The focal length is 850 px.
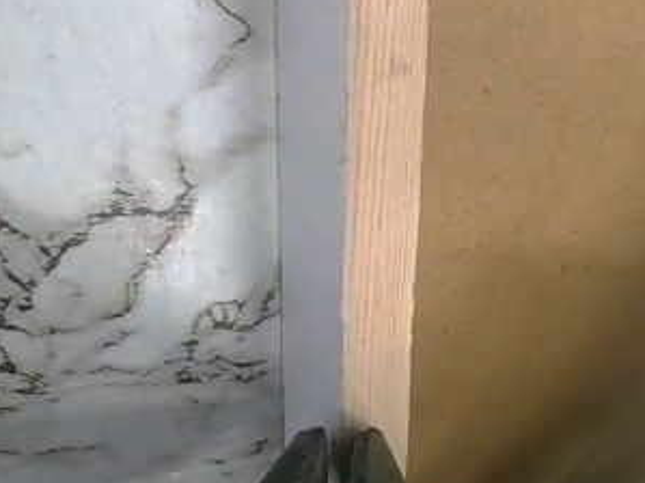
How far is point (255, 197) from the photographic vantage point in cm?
14.7

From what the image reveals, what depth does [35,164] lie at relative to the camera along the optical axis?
0.13 m

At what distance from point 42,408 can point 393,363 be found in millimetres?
60

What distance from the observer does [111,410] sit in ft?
0.47

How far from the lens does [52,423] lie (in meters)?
0.14

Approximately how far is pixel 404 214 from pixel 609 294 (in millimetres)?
76

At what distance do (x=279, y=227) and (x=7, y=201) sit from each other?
0.04m

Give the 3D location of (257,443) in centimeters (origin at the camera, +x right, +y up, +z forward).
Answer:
(-1.2, -3.9, 16.1)

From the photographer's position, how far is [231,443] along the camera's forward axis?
157 mm

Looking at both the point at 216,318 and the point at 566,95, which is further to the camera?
the point at 566,95

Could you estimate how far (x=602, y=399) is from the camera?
205 millimetres

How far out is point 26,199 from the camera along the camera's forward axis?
127mm

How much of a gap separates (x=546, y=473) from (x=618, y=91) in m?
0.09

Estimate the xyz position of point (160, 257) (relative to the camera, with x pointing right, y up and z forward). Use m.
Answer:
(-0.026, -0.003, 0.140)

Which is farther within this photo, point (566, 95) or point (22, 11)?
point (566, 95)

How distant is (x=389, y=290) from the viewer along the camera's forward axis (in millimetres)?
147

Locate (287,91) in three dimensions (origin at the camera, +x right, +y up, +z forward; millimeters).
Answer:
(-5, 24, 142)

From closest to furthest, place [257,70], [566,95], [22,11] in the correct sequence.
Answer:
[22,11] < [257,70] < [566,95]

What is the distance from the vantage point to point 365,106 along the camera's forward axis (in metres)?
0.14

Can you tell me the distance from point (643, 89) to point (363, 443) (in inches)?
4.06

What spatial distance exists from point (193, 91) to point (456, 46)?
50 millimetres

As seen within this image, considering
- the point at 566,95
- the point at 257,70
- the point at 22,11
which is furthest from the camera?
the point at 566,95
